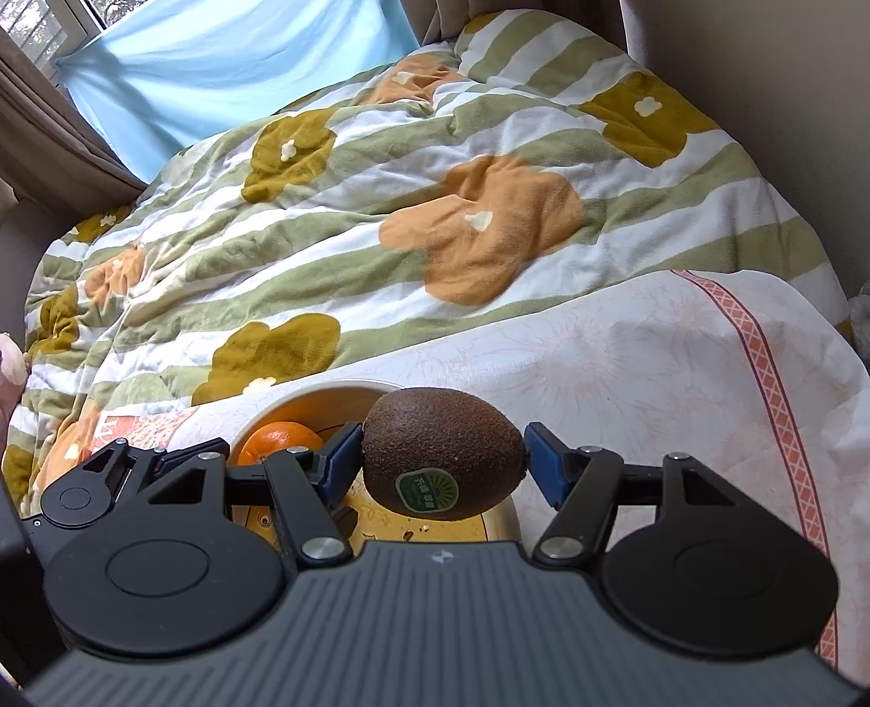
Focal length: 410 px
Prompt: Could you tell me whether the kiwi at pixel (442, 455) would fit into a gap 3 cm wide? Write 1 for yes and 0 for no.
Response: 0

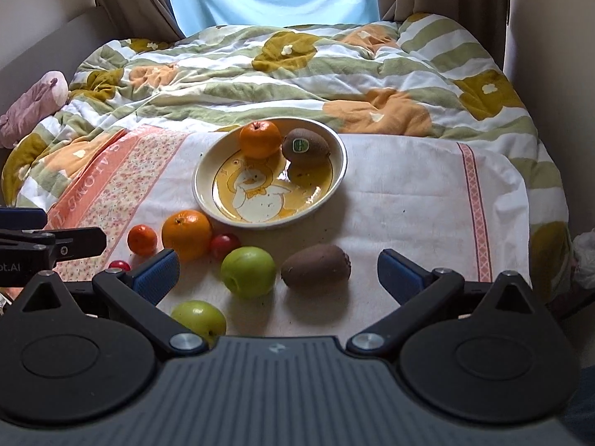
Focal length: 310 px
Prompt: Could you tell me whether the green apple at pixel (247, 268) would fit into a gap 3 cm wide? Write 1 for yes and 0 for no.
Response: 0

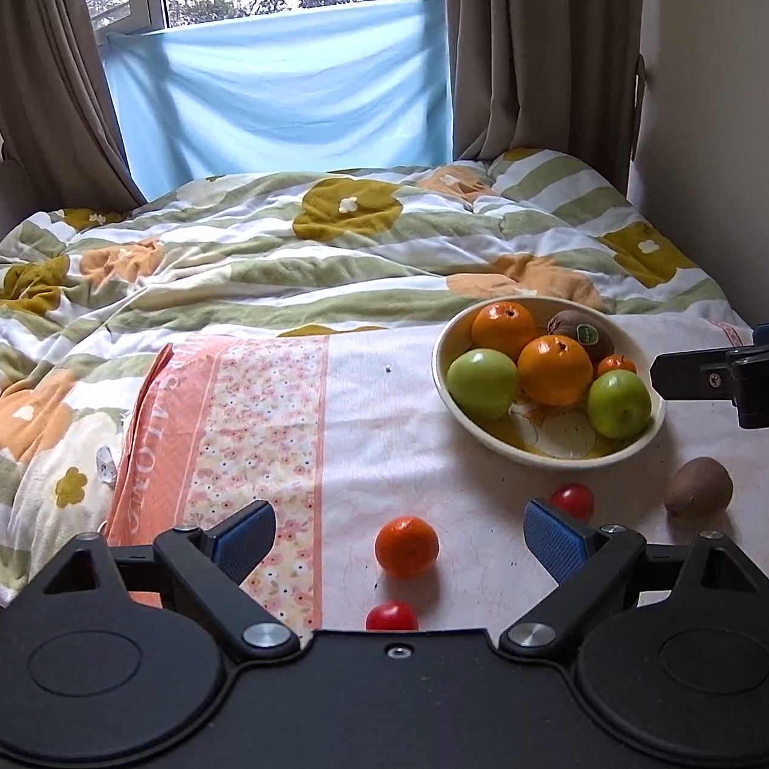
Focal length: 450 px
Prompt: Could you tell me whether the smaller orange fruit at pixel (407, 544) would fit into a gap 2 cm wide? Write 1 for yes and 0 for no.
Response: 0

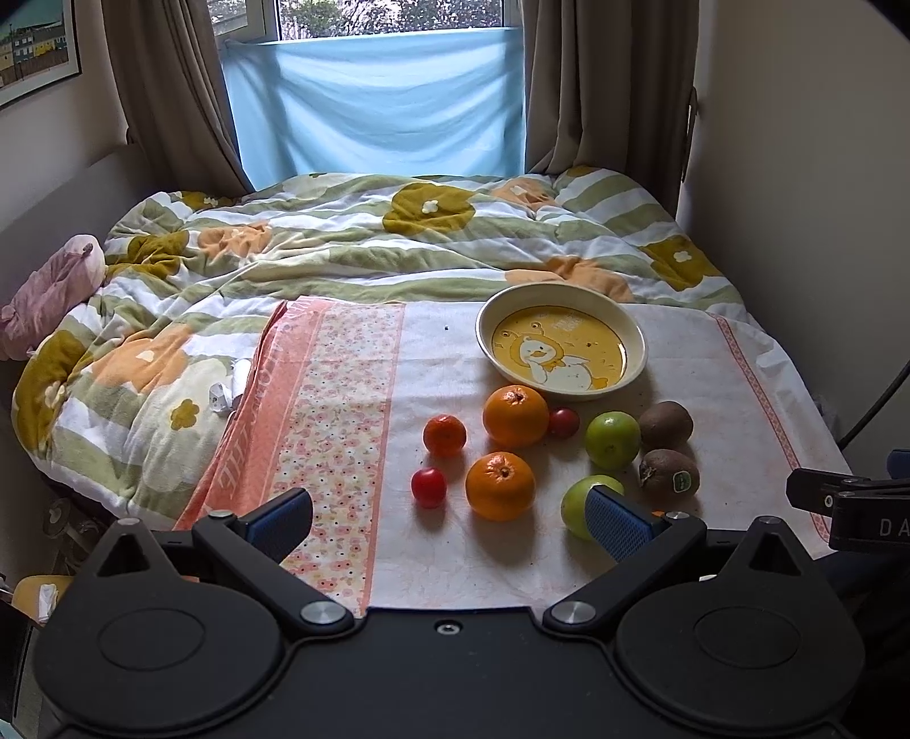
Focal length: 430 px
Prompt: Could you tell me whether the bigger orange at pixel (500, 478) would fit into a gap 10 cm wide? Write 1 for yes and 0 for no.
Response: 1

